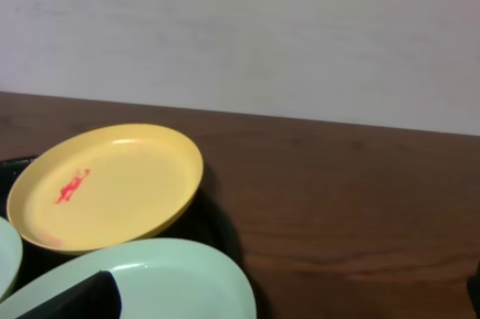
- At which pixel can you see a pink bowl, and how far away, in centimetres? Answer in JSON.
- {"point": null, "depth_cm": null}
